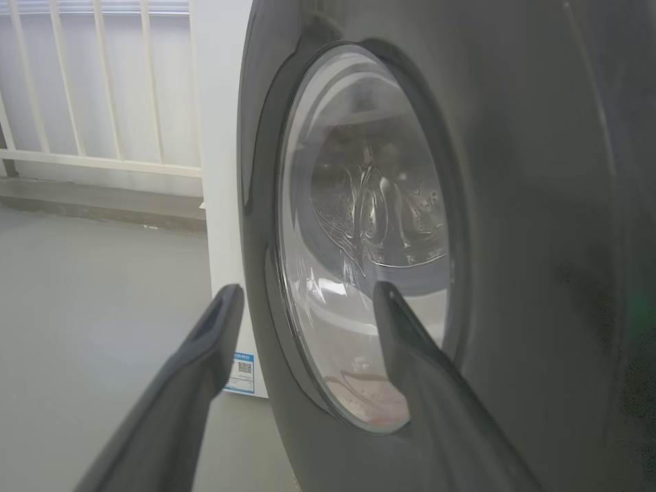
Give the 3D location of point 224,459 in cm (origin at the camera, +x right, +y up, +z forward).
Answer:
(-19.5, -40.7, 59.3)

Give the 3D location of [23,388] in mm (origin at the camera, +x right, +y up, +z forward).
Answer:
(-664, -311, 648)

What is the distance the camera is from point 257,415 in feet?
2.257

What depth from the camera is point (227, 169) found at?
0.538 meters

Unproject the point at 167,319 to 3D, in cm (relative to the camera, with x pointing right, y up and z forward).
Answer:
(-45.8, -21.2, 91.4)

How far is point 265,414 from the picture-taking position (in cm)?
68.9

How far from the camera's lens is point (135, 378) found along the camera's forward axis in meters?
0.720

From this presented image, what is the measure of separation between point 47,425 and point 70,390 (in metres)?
0.087

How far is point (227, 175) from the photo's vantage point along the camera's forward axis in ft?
1.784

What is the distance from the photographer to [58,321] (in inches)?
33.20

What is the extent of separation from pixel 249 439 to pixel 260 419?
0.163 feet

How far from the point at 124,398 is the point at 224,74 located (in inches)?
26.57

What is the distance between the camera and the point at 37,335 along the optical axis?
0.787 m

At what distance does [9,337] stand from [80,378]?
27.1 centimetres

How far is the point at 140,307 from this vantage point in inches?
37.00

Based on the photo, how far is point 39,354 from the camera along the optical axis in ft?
2.411
